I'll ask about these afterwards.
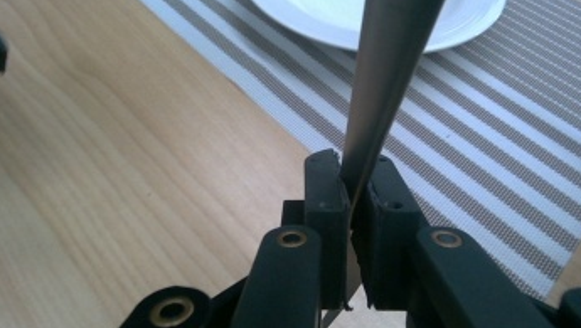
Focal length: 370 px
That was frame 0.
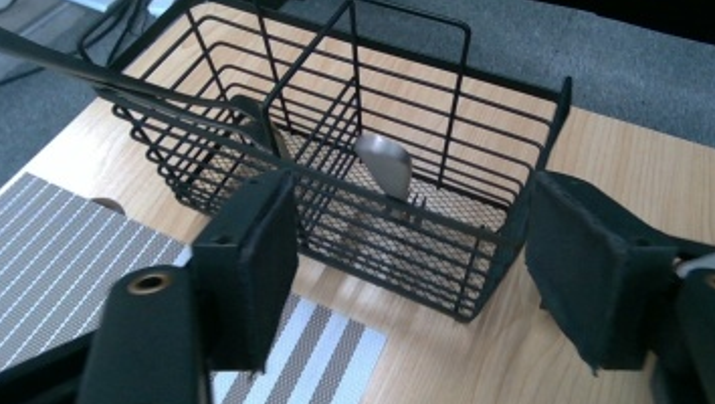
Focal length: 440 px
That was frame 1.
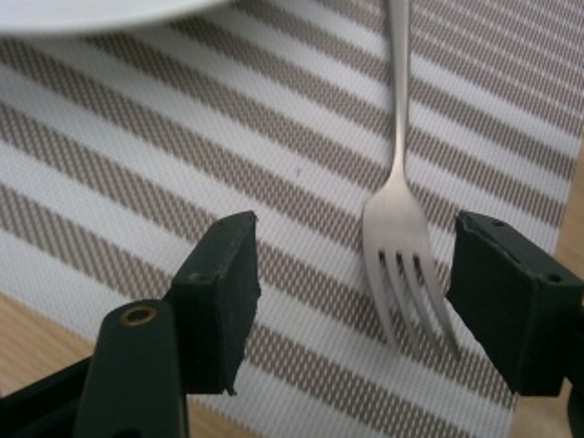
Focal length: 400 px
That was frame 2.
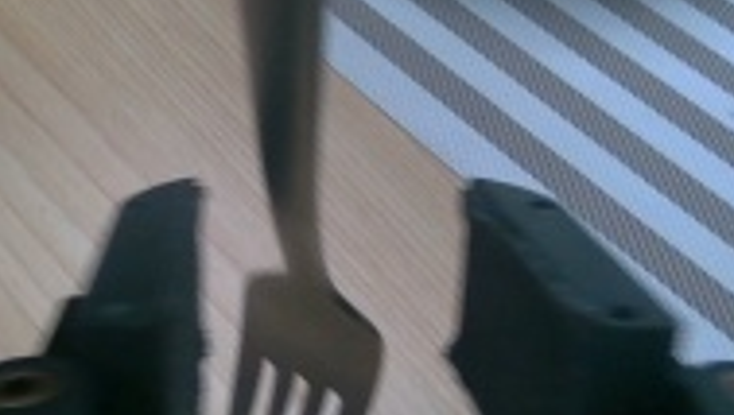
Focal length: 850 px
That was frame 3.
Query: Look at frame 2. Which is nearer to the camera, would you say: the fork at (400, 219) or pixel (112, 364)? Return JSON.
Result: {"result": "pixel (112, 364)"}
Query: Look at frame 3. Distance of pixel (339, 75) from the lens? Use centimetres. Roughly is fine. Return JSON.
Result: {"result_cm": 24}
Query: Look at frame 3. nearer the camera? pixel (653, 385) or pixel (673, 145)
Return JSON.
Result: {"result": "pixel (653, 385)"}
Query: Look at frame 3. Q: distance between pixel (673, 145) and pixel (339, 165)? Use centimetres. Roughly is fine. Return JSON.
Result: {"result_cm": 9}
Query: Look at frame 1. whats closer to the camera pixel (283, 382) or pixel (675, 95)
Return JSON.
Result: {"result": "pixel (283, 382)"}
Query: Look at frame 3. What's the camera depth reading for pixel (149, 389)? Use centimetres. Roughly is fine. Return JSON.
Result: {"result_cm": 7}
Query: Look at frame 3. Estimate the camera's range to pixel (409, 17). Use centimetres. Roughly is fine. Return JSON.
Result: {"result_cm": 25}
